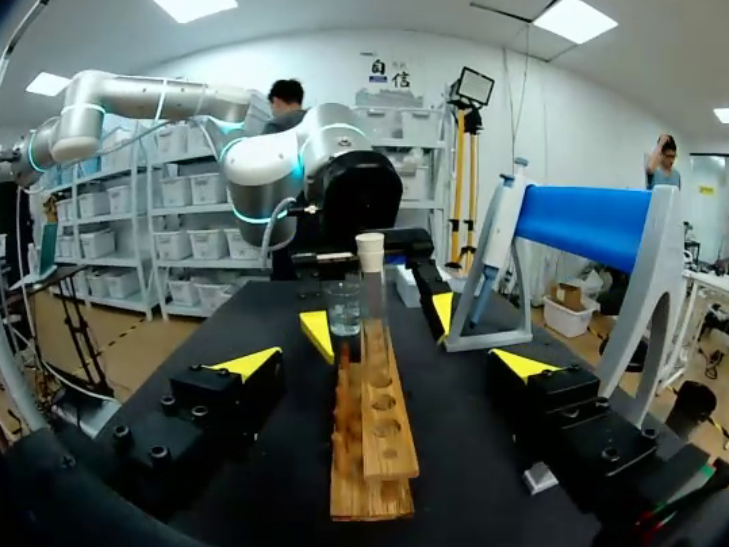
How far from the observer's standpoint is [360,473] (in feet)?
0.698

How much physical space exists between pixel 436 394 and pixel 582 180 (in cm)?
324.2

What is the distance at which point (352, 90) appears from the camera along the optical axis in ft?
6.917

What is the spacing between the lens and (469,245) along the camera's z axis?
6.767 feet

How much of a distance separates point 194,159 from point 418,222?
1993mm

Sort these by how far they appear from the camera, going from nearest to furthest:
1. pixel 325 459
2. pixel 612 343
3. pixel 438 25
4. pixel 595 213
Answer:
pixel 612 343 → pixel 595 213 → pixel 325 459 → pixel 438 25

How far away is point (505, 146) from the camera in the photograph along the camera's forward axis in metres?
2.250

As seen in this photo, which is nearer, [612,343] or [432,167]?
[612,343]

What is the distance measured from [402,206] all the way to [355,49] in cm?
161.8

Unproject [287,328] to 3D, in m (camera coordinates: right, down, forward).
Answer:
(-0.150, 0.107, 0.534)

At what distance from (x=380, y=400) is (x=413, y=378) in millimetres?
171

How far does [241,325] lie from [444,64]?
8.849ft

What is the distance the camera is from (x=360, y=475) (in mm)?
209

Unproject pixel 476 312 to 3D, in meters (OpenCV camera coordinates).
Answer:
(0.147, 0.053, 0.355)

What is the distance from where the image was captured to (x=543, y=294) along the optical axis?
8.269 feet

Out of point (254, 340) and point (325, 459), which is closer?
point (325, 459)

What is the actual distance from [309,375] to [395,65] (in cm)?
261.2

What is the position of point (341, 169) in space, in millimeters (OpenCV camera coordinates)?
(-19, -81, 215)

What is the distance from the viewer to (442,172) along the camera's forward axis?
6.919 ft

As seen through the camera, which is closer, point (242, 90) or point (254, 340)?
point (254, 340)

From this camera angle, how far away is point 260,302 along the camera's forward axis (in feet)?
2.152

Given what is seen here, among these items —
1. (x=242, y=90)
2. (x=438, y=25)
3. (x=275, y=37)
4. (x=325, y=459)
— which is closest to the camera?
(x=325, y=459)

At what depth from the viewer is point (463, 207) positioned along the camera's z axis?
7.724 ft
